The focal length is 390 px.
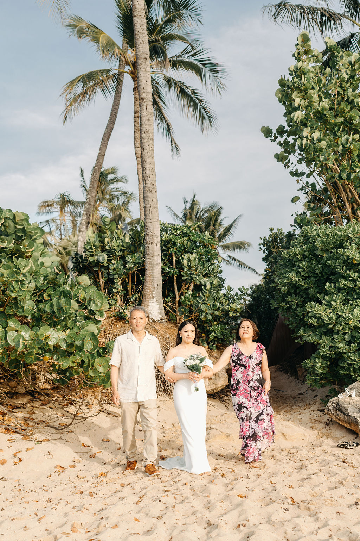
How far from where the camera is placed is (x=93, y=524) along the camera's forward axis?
10.4 ft

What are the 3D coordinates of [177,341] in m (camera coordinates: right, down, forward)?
(-0.03, 0.82, 4.55)

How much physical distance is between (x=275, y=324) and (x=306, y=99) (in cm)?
846

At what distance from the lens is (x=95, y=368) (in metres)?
5.04

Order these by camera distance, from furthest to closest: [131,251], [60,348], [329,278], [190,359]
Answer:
[131,251] > [329,278] > [60,348] > [190,359]

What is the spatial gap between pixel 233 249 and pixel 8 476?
23760mm

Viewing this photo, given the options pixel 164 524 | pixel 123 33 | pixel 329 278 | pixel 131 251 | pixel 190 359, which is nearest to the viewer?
pixel 164 524

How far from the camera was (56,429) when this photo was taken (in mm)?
5375

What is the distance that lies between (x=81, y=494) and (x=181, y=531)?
1288 mm

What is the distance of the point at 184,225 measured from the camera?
8555 mm

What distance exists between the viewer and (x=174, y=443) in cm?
550

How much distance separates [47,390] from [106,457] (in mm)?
1495

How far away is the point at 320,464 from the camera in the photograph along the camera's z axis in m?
4.37

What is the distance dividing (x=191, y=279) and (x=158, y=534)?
526 centimetres

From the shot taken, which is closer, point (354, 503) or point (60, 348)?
point (354, 503)

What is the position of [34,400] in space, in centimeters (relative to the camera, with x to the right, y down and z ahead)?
(-222, 197, 595)

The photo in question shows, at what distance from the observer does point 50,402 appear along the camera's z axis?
594 centimetres

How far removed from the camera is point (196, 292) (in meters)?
7.87

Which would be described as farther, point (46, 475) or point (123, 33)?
point (123, 33)

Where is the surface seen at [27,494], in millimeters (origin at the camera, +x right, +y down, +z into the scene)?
(-1516, 2222, 3895)

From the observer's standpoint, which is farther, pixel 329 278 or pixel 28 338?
pixel 329 278

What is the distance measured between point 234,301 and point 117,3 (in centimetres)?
978

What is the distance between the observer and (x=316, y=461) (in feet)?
14.7
